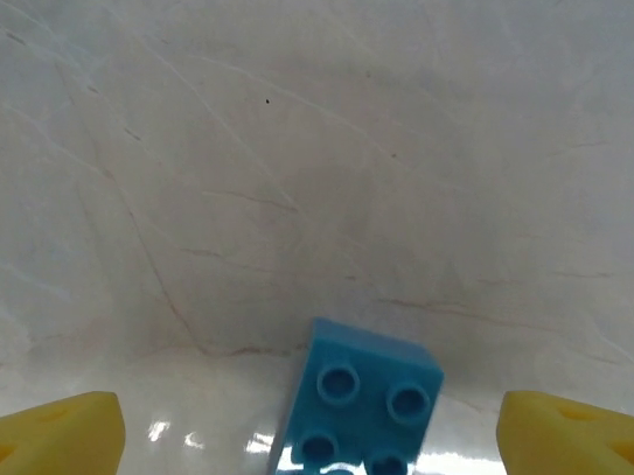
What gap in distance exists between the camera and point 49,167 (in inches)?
4.72

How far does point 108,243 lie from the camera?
121mm

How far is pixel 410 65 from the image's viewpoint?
0.12 meters

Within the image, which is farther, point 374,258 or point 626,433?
point 374,258

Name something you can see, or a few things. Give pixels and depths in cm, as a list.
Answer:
- light blue brick (354, 421): 10.4 cm

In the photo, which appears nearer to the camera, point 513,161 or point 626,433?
point 626,433

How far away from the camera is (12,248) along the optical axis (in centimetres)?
12.1

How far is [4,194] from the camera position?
120 mm

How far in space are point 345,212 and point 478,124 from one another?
42 millimetres

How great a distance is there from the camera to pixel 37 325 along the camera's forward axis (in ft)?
0.40

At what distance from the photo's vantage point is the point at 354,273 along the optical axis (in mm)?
122

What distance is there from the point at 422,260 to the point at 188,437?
80 millimetres

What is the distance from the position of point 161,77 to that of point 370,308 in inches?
3.23

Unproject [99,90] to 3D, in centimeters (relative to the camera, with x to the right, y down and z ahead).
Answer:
(-5.7, -3.9, 11.9)

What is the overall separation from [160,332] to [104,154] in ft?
0.16

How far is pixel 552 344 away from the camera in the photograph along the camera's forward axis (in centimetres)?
12.4

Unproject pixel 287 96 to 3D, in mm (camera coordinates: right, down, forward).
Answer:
(-8, -37, 119)
